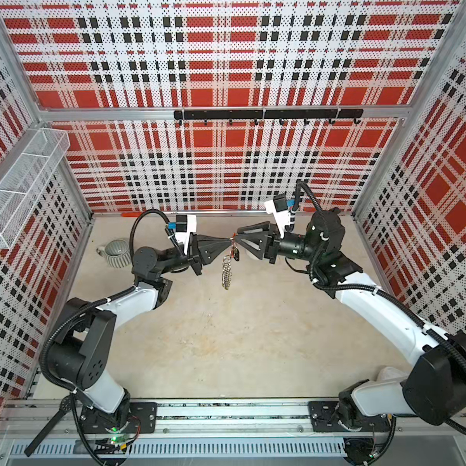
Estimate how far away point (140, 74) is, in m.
0.850
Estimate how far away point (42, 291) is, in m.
0.959
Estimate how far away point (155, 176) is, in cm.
116.0
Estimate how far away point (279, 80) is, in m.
0.863
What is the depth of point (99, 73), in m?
0.849
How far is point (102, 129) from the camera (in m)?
0.990
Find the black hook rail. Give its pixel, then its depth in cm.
(230, 116), 91.0 cm
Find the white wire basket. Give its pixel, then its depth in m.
(50, 145), 0.912 m
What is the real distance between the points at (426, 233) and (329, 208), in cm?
43.0
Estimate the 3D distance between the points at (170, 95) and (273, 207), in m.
0.550
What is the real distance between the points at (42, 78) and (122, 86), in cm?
23.4
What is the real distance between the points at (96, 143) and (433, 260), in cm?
117.3
